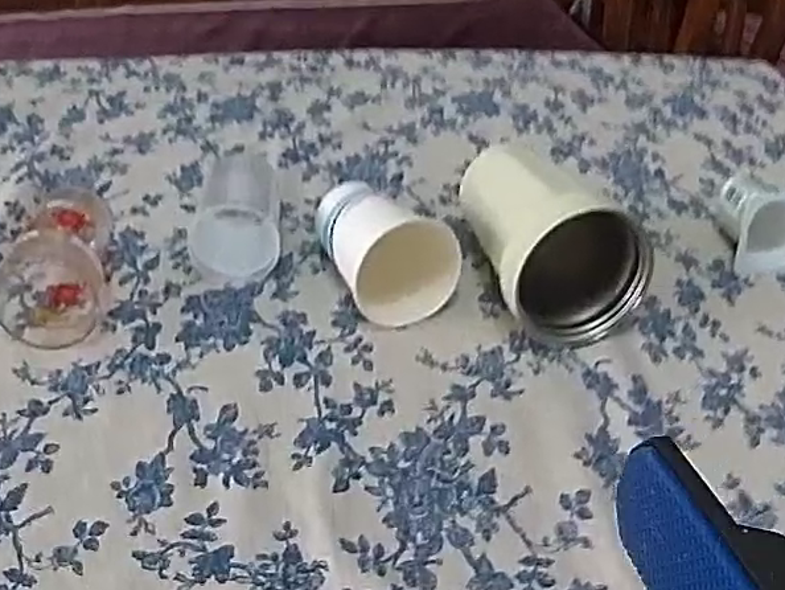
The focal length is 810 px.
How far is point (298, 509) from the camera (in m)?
0.369
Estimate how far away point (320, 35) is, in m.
1.265
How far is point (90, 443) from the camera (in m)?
0.405
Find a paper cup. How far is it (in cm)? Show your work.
Position in the image: (401, 262)
Endpoints: (358, 307), (408, 207)
Span in pixels = √((408 - 358)² + (307 - 207)²) = 112 px
Real span ≈ 6.4 cm
Distance = focal length × real span / span in pixels = 810 × 6.4 / 112 = 46.3 cm
